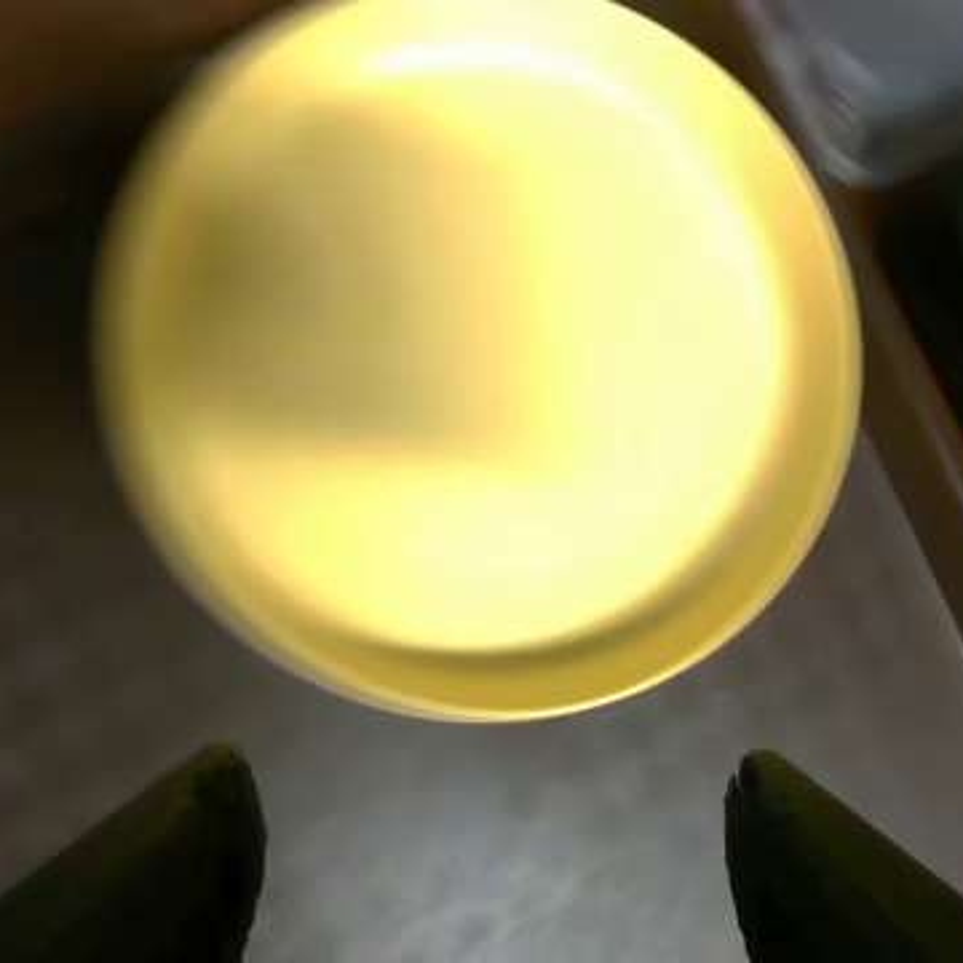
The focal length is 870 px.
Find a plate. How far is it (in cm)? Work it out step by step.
Location: (477, 349)
Endpoints: (97, 359), (857, 359)
Apparent size = 857 - 97 = 760 px
True size ~ 19.5 cm
Distance = focal length * true size / apparent size = 870 * 19.5 / 760 = 22.3 cm
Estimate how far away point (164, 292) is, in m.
0.210
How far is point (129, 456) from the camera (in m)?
0.214
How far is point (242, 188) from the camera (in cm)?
21.6
